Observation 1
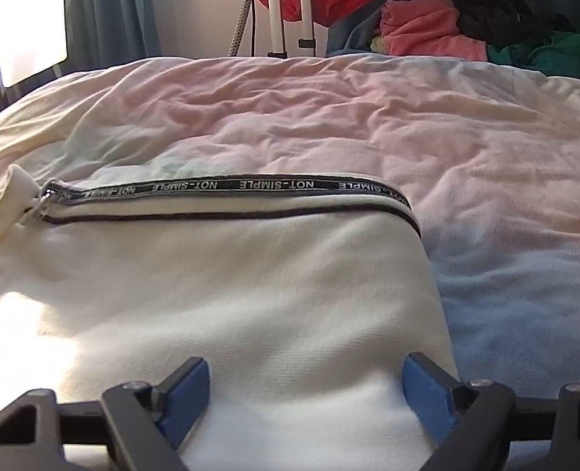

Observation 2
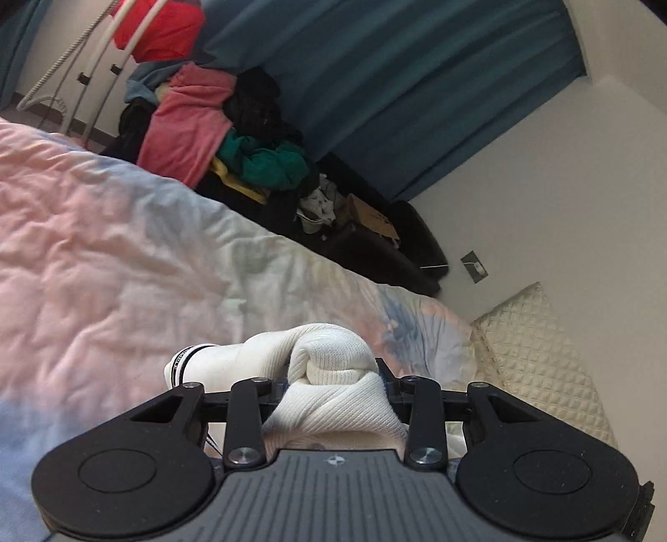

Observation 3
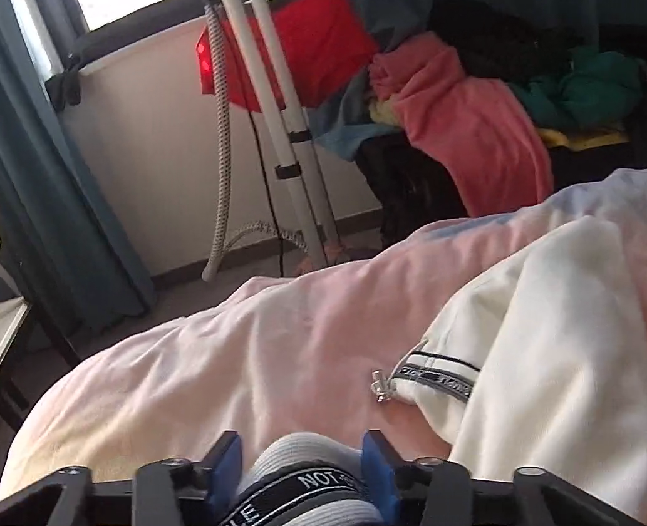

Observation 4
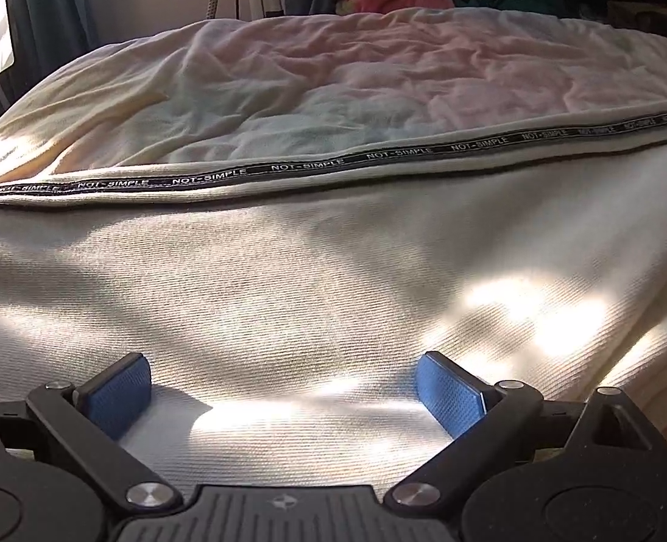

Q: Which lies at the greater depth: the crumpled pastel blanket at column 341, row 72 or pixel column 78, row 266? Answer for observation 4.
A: the crumpled pastel blanket at column 341, row 72
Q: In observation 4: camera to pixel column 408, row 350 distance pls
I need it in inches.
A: 6.2 inches
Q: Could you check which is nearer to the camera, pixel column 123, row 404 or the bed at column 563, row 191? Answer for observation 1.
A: pixel column 123, row 404
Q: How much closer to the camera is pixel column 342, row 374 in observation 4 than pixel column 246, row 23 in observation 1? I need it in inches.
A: 41.0 inches
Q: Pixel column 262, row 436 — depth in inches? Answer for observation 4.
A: 5.0 inches
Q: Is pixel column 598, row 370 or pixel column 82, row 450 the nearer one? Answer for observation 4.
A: pixel column 82, row 450
